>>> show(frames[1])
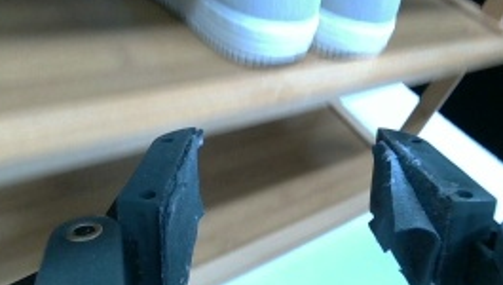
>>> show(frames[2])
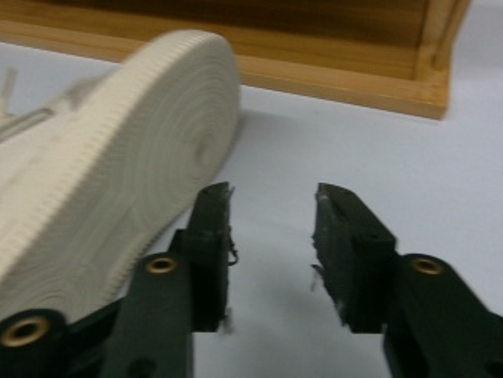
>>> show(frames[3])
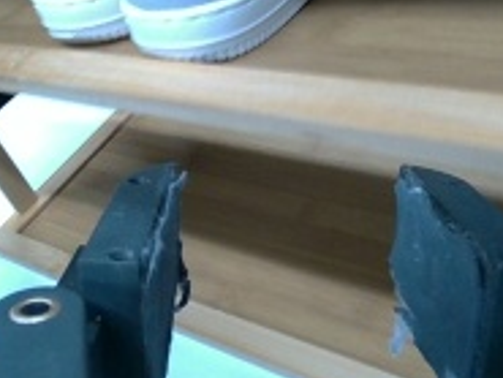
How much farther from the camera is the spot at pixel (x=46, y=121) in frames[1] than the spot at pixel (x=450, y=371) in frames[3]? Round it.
0.06 metres

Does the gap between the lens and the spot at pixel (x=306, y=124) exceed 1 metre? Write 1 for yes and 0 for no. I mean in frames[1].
0

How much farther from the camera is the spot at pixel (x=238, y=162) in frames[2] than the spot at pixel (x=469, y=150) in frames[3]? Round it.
0.04 metres

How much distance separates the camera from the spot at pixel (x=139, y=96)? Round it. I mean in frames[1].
around 0.17 metres

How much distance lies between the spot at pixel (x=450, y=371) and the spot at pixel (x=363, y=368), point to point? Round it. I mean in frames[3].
around 0.23 metres

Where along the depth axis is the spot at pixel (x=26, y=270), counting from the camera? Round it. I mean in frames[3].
around 0.43 metres

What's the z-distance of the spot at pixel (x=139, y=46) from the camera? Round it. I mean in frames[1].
around 0.20 metres

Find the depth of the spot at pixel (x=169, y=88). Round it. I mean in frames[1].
around 0.18 metres

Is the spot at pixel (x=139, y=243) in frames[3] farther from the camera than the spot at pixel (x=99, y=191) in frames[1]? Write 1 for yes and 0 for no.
0

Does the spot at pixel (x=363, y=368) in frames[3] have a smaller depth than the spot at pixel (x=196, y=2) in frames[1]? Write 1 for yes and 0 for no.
0

